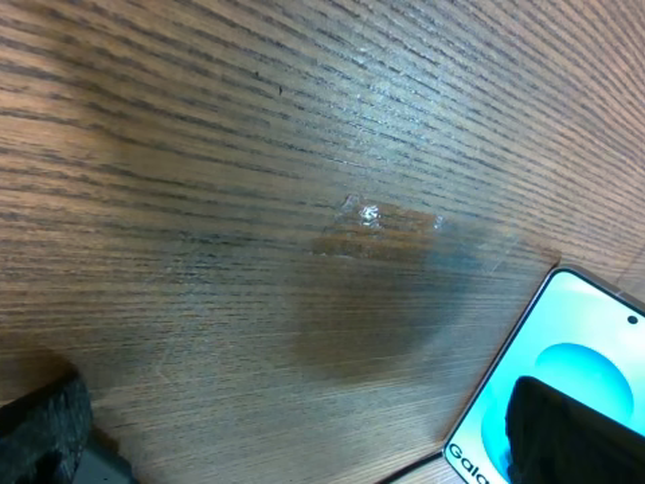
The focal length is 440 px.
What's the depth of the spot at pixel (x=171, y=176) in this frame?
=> ~7.9cm
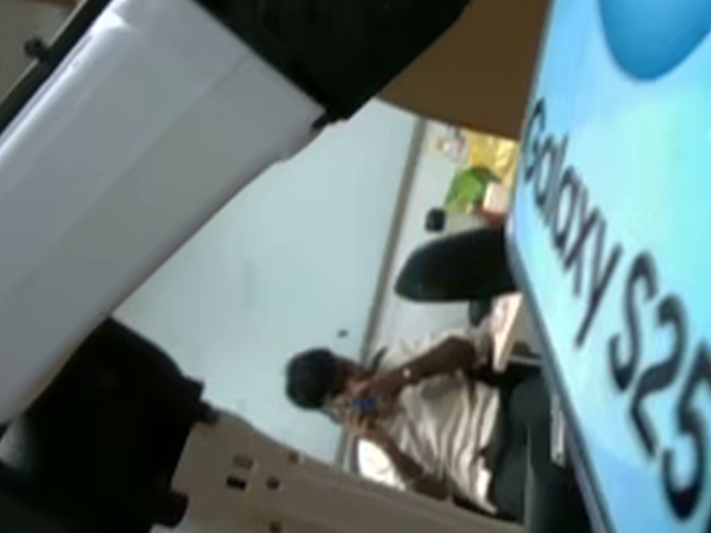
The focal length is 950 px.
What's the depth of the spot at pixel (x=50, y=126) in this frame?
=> ~27.0cm
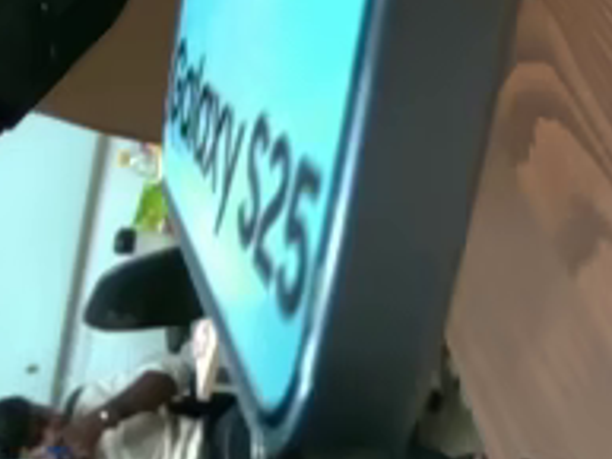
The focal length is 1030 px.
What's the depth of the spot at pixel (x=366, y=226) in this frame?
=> ~5.2cm
